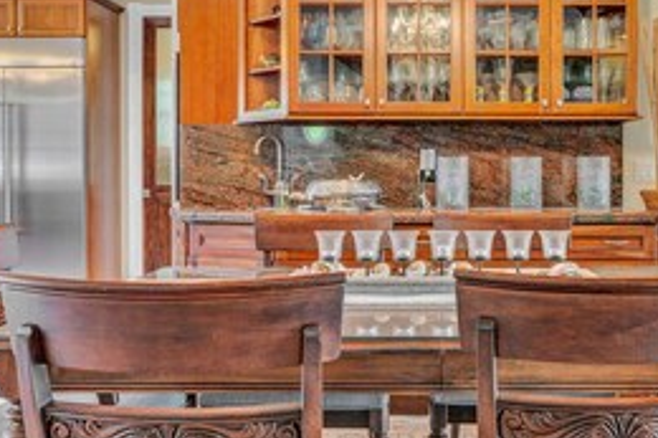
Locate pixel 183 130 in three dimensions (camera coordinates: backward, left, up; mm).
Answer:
(-4718, 816, 524)

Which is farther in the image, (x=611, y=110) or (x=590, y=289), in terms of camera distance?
(x=611, y=110)

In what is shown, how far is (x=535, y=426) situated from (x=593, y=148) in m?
3.27

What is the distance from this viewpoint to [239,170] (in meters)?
4.72

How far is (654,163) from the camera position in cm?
395

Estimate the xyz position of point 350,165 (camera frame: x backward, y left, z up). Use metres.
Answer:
(-4.47, -0.14, 0.31)

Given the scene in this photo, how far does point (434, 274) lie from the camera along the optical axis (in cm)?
210

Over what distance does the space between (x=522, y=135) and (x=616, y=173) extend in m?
0.55

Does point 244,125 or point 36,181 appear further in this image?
point 36,181

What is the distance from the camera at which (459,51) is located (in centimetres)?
388

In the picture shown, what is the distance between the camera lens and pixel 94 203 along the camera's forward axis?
6303 mm

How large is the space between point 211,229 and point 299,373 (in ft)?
9.37

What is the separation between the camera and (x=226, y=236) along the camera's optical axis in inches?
156

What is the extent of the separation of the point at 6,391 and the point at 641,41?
339 centimetres

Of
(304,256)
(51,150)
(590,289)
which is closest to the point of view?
(590,289)

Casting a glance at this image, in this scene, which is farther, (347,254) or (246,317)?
(347,254)

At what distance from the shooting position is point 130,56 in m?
6.61

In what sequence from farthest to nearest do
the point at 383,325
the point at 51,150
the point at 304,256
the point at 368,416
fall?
the point at 51,150, the point at 304,256, the point at 368,416, the point at 383,325

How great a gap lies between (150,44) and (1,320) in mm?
4861

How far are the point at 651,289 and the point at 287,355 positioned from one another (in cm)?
51

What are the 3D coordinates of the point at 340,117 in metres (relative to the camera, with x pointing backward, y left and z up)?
(-4.08, -0.08, 0.53)

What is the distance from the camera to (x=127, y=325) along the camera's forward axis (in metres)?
1.12

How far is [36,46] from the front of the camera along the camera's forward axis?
6.13 meters
